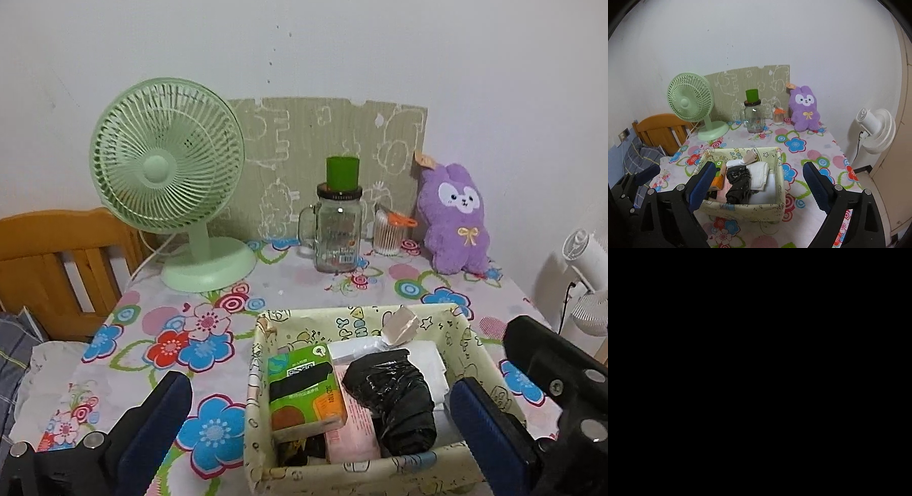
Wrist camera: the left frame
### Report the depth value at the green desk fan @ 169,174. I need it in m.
0.347 m

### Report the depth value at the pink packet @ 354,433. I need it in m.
0.199 m

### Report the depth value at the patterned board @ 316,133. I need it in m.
0.556 m

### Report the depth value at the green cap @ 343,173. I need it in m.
0.459 m

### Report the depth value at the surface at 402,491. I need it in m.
0.169 m

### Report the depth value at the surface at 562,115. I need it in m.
0.511 m

